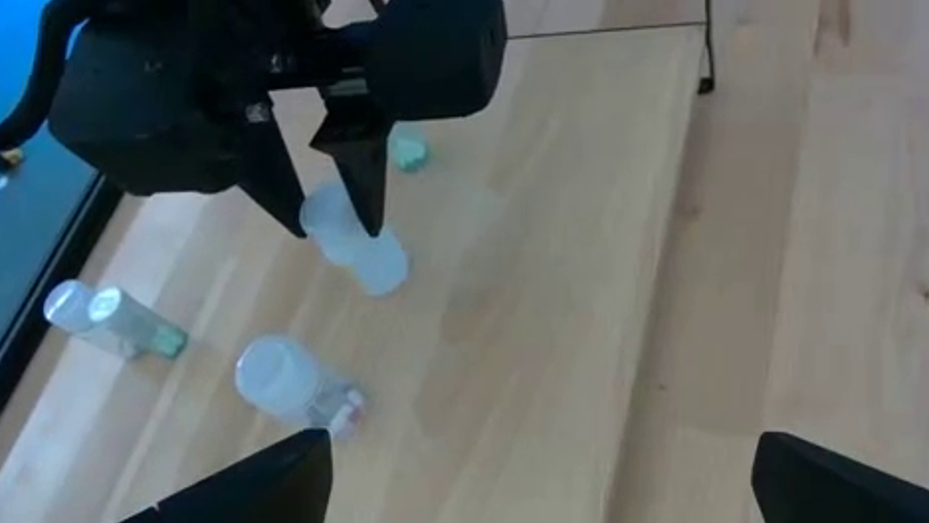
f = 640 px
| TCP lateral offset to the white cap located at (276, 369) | left by 10.0 cm |
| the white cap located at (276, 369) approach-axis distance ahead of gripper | 16.3 cm |
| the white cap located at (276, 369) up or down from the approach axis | down |
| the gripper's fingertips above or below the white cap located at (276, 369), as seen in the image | below |
